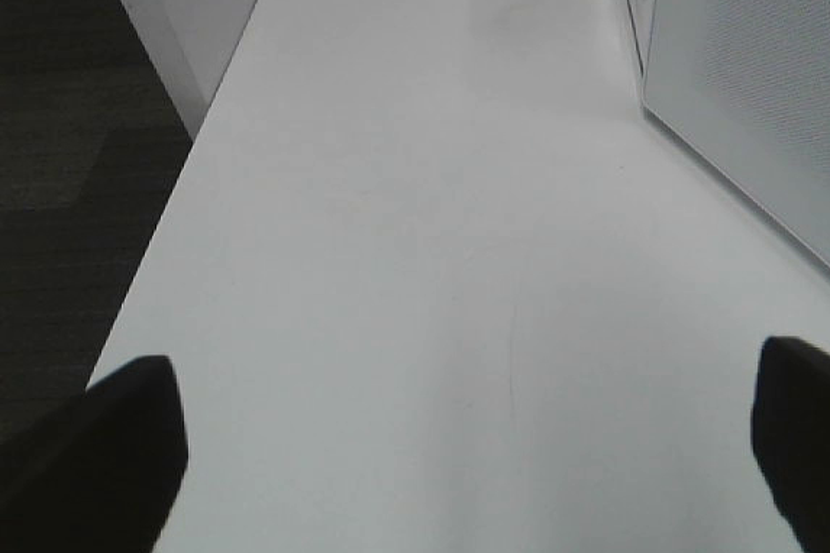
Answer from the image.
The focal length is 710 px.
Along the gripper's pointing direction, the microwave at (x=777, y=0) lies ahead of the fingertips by 0.28 m.
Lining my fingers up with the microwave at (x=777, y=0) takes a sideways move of 0.17 m to the right.
